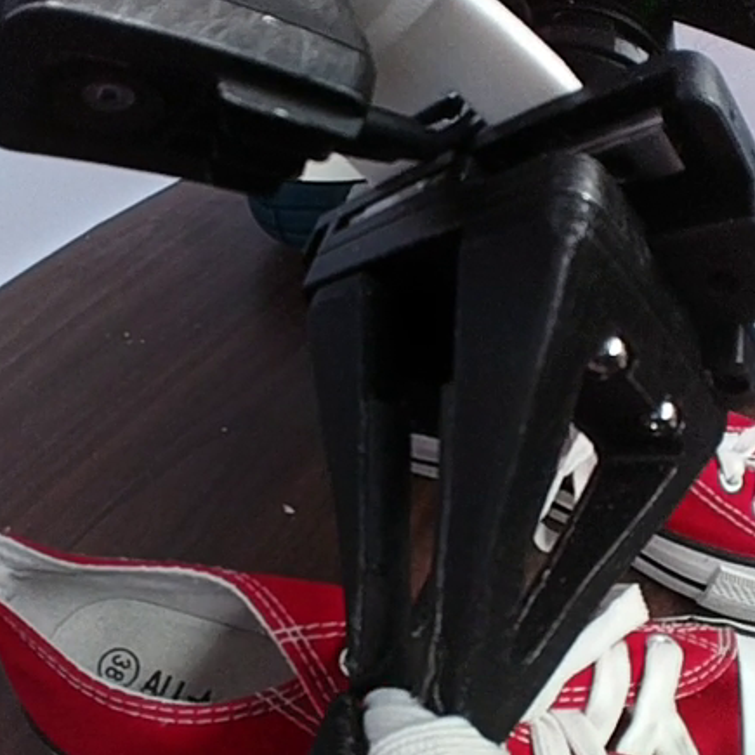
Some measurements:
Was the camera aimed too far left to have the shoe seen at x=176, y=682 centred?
no
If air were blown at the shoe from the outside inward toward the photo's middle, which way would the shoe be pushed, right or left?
right
